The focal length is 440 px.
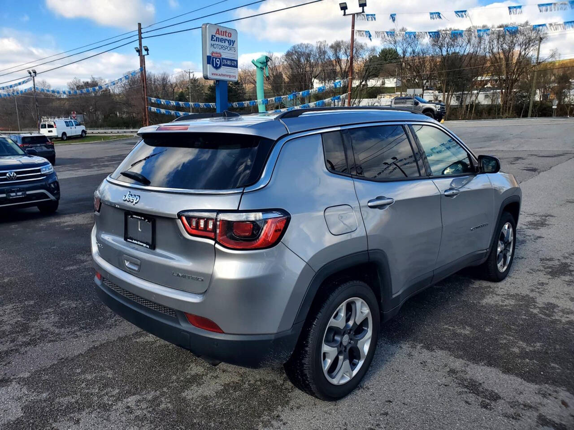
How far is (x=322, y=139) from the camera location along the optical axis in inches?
110

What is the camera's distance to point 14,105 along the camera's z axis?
3022 inches

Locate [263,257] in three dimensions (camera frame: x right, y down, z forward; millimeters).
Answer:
(-120, 220, 2301)

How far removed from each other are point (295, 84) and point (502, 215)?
221 ft

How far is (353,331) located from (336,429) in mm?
601

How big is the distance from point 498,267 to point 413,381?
7.35 ft

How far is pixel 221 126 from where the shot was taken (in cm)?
268

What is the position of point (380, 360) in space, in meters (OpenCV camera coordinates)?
(0.69, 1.08, 3.26)

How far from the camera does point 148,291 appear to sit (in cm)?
264

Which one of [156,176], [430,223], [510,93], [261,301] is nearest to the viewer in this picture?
[261,301]

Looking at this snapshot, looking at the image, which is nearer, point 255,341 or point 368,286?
point 255,341

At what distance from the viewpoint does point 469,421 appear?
2586 mm

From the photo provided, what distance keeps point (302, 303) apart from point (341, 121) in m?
1.27

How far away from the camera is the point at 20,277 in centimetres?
517

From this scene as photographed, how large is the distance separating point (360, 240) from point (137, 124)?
70.8 m

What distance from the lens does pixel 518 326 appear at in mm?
3773

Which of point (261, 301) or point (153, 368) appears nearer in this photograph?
point (261, 301)

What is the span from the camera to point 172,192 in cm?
255

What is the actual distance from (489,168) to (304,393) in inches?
105

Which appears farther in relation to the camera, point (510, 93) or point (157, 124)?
point (510, 93)

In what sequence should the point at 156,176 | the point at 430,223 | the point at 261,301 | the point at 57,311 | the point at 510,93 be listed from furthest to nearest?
the point at 510,93, the point at 57,311, the point at 430,223, the point at 156,176, the point at 261,301

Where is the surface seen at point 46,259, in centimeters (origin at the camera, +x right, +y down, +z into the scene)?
(-318, 59, 585)

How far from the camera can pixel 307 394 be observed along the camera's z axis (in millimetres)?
2850
